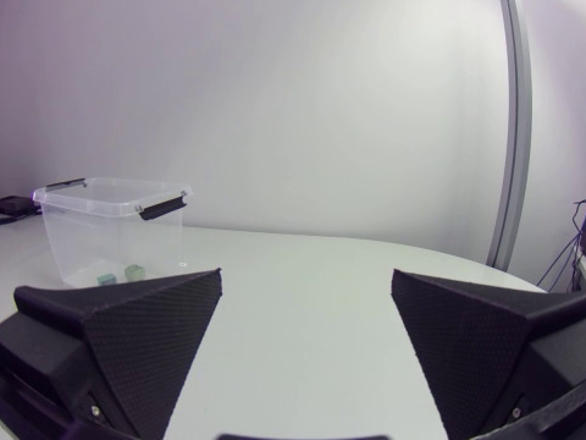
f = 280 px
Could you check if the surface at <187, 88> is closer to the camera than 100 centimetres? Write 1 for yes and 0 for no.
1

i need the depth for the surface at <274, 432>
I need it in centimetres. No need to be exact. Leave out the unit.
21

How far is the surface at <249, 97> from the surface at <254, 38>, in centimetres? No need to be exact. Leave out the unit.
18

